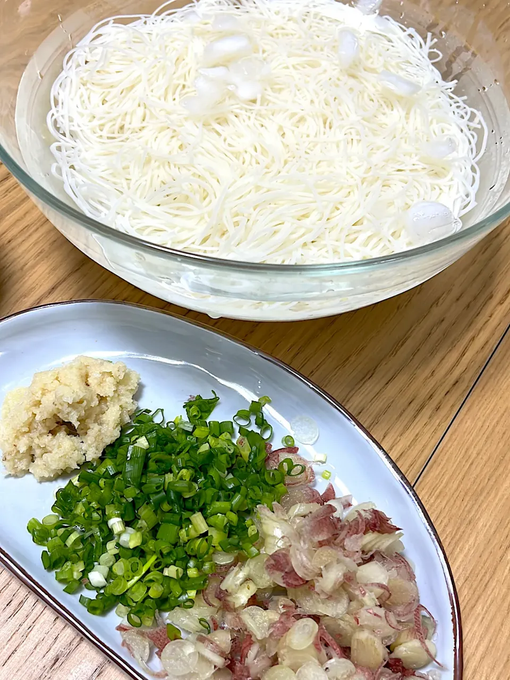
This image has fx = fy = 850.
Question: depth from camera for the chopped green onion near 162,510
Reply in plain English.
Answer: In this image, the depth of the chopped green onion near 162,510 is roughly 31.0cm.

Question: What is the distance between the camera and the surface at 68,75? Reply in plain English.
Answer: In camera coordinates, the surface at 68,75 has a depth of 37.8cm.

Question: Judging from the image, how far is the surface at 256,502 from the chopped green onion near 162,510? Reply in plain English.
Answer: Taking depth into account, the surface at 256,502 and the chopped green onion near 162,510 are 3.5cm apart.

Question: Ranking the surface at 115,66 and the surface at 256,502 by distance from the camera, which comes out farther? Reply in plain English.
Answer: Of the surface at 115,66 and the surface at 256,502, the more remote from the camera is the surface at 115,66.

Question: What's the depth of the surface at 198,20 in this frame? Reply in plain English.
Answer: Seen from the camera, the surface at 198,20 lies at a depth of 39.9cm.

